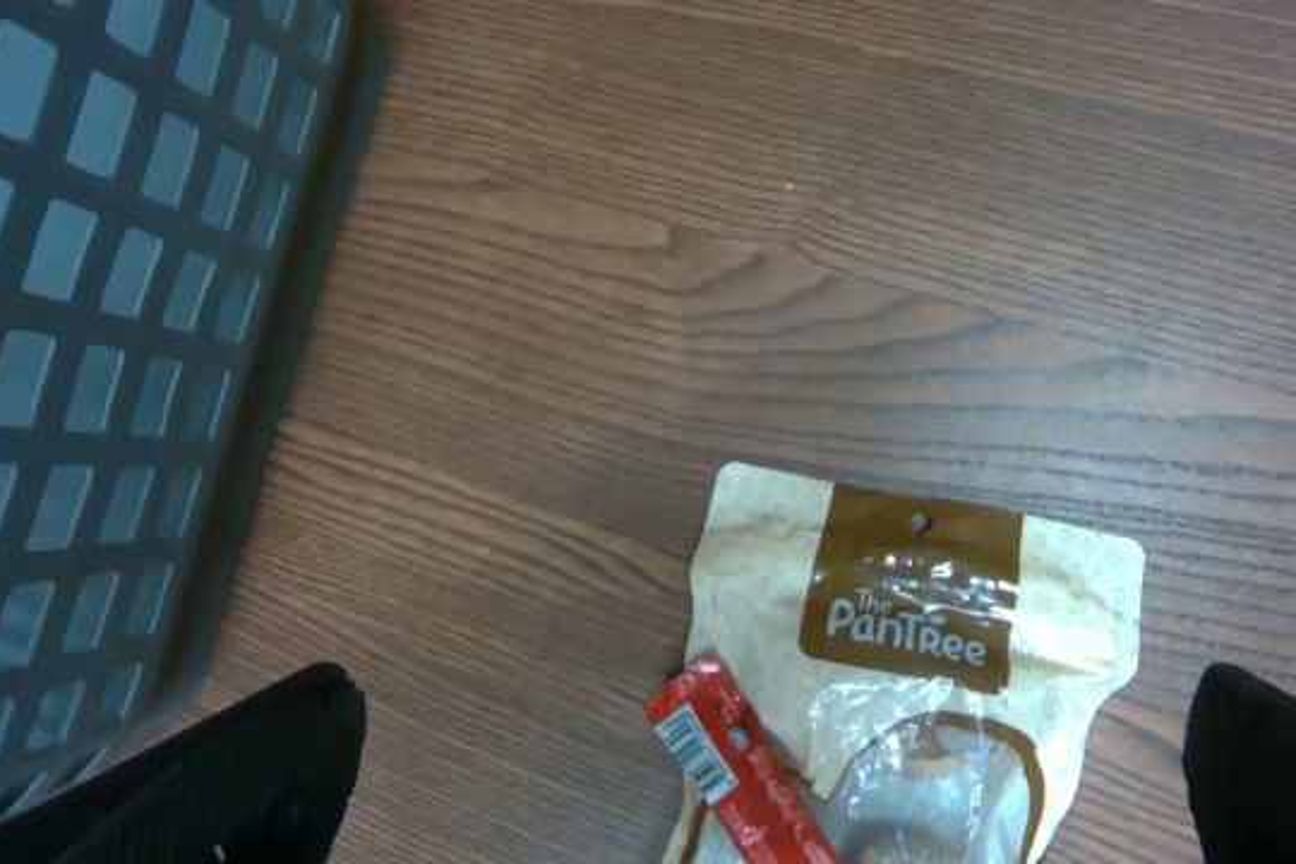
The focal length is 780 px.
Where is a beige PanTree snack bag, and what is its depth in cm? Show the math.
Pixel: (915, 622)
Opposite edges: (690, 645), (1092, 715)
Apparent size = sqrt((1092 - 690)^2 + (715 - 645)^2) = 408 px
True size ≈ 14.5 cm
Depth = focal length * true size / apparent size = 780 * 14.5 / 408 = 27.7 cm
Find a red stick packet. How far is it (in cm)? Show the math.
Pixel: (702, 716)
Opposite edges: (707, 802), (777, 756)
Apparent size = sqrt((777 - 707)^2 + (802 - 756)^2) = 84 px
True size ≈ 2.9 cm
Depth = focal length * true size / apparent size = 780 * 2.9 / 84 = 26.9 cm
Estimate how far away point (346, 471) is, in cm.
32.5
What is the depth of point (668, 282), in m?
0.312
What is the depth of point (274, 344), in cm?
31.0
